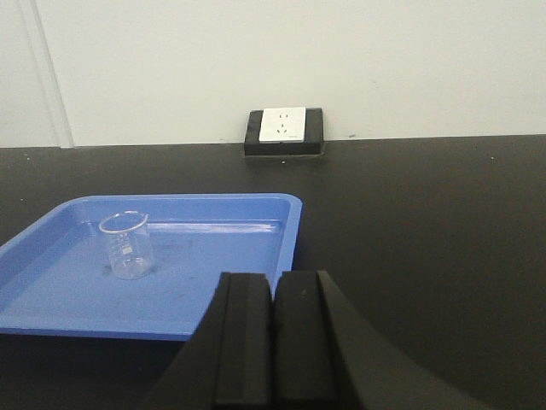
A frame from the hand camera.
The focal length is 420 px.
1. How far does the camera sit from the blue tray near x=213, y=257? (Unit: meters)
The camera depth at the blue tray near x=213, y=257 is 0.47 m.
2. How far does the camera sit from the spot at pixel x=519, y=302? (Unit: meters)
The camera depth at the spot at pixel x=519, y=302 is 0.37 m.
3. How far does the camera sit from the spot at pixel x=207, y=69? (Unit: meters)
The camera depth at the spot at pixel x=207, y=69 is 0.85 m.
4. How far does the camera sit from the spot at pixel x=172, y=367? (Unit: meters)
The camera depth at the spot at pixel x=172, y=367 is 0.08 m.
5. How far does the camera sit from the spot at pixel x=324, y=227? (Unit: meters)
The camera depth at the spot at pixel x=324, y=227 is 0.52 m.
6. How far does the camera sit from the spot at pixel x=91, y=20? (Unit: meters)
The camera depth at the spot at pixel x=91, y=20 is 0.86 m.
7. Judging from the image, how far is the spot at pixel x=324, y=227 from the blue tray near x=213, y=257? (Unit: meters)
In the real scene, the spot at pixel x=324, y=227 and the blue tray near x=213, y=257 are separated by 0.14 m, point to point.
